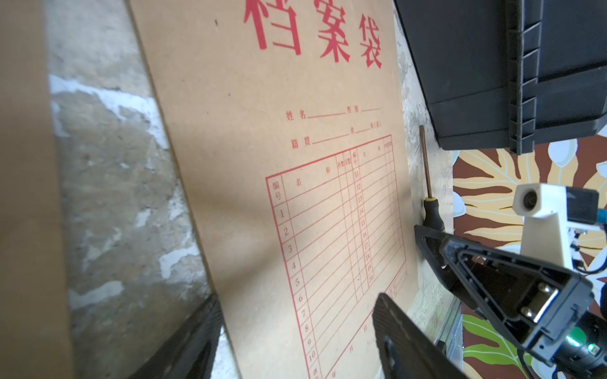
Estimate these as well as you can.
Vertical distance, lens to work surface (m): 0.10
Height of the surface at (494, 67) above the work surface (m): 0.08
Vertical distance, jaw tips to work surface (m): 0.03
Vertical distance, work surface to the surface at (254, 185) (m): 0.00
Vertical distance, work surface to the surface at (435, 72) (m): 0.02
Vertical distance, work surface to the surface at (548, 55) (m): 0.12
